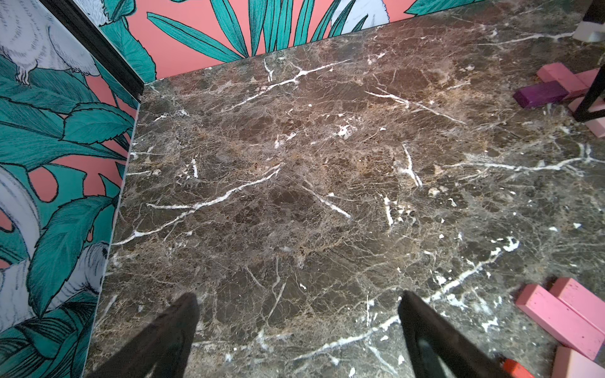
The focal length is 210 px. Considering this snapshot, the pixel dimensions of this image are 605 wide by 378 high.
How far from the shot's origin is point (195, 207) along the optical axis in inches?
13.33

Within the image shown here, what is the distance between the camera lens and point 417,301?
84 millimetres

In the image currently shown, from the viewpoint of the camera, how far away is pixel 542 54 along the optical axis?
1.250 ft

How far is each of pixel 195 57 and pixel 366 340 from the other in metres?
0.594

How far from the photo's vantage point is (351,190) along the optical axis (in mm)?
319

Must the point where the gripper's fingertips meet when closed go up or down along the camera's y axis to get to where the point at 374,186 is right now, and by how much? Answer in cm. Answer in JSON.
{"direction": "up", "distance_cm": 4.5}

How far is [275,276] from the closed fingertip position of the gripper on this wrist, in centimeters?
19.9

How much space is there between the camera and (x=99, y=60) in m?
0.433

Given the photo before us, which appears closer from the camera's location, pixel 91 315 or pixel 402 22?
pixel 91 315

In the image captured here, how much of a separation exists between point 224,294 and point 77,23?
0.523m

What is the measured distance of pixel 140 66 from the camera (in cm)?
48.3

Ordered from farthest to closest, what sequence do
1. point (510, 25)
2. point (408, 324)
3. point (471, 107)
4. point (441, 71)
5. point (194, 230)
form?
point (510, 25) > point (441, 71) > point (471, 107) > point (194, 230) > point (408, 324)

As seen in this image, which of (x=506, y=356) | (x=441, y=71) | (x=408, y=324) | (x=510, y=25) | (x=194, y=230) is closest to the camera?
(x=408, y=324)

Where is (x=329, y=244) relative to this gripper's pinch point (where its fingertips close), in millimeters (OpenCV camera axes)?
(43, 28, 195)

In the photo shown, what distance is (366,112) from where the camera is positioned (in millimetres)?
376

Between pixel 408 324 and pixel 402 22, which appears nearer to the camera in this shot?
pixel 408 324

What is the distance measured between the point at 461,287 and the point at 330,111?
1.000ft

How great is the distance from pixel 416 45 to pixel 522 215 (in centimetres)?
34.3

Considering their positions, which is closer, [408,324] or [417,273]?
[408,324]

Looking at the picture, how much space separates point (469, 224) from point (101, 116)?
0.652 m

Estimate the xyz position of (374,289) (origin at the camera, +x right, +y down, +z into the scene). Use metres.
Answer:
(0.095, 0.122, 0.261)

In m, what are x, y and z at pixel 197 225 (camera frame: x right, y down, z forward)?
(-0.153, 0.060, 0.326)

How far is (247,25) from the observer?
46.0 cm

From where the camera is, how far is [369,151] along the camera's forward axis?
342 millimetres

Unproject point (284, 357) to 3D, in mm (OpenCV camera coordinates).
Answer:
(-14, 187, 243)

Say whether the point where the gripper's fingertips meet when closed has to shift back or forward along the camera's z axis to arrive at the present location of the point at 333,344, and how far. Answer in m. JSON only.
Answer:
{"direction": "forward", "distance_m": 0.148}

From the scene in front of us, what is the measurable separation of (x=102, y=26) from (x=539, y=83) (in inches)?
31.59
